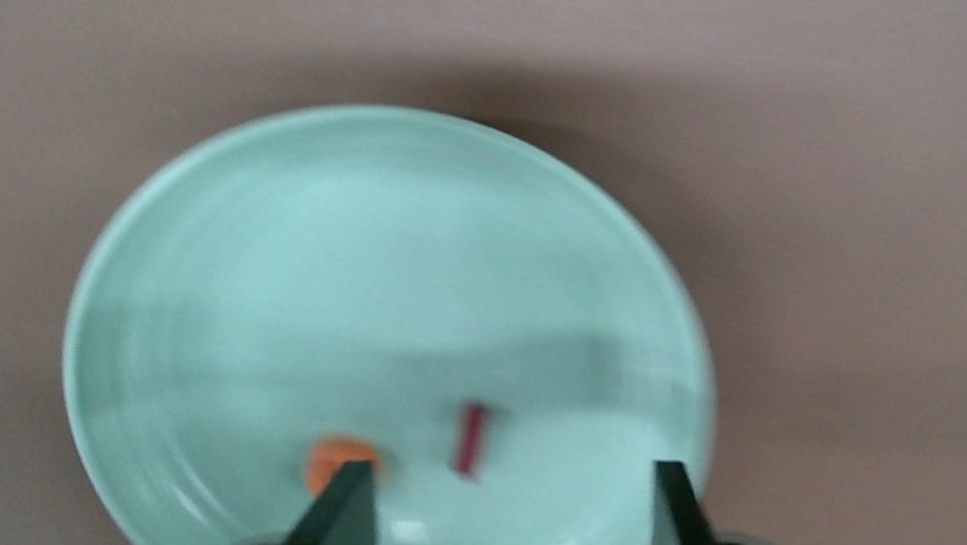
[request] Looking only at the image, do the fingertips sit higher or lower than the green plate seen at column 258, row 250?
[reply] In the image, the fingertips appear lower than the green plate seen at column 258, row 250.
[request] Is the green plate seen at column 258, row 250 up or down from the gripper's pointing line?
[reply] To aim directly at the green plate seen at column 258, row 250, the end effector must shift, in its own frame, up.
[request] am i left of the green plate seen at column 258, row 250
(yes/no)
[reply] No.
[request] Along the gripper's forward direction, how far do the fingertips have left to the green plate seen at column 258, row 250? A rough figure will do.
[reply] The approach depth from the fingertips to the green plate seen at column 258, row 250 is about 2 in.
